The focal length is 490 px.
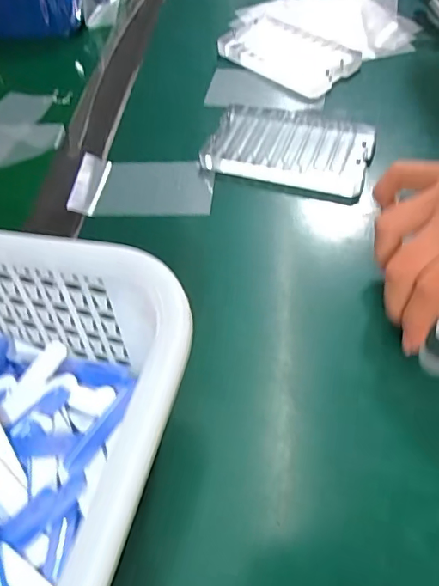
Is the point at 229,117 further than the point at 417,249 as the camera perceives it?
Yes

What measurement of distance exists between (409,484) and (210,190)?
0.233m

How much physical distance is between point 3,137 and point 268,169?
9.44 inches

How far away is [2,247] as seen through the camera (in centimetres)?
23.6

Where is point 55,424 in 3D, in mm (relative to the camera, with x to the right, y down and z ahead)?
(-80, 64, 247)

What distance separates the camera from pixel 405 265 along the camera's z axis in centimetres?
24.0

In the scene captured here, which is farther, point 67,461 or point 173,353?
point 67,461

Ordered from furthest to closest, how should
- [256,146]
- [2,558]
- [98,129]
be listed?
[98,129]
[256,146]
[2,558]

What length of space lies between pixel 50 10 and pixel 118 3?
0.100 meters

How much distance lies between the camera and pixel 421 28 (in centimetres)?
44.9

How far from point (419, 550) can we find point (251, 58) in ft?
1.313

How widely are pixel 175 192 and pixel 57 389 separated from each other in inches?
6.77

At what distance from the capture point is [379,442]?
24.4 centimetres

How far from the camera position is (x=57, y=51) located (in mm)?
536

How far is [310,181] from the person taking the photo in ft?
1.135

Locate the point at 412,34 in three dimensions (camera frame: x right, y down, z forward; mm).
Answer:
(184, -246, 446)

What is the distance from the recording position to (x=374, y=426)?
248 mm

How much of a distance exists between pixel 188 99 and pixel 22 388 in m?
0.376

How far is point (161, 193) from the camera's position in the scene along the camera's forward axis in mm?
363

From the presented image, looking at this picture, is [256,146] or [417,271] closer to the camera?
[417,271]

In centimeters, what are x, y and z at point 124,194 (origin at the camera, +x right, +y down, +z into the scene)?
(-7.0, -7.4, 36.5)

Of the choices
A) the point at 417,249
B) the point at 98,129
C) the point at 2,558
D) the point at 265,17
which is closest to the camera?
the point at 2,558

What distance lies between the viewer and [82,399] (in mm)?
254
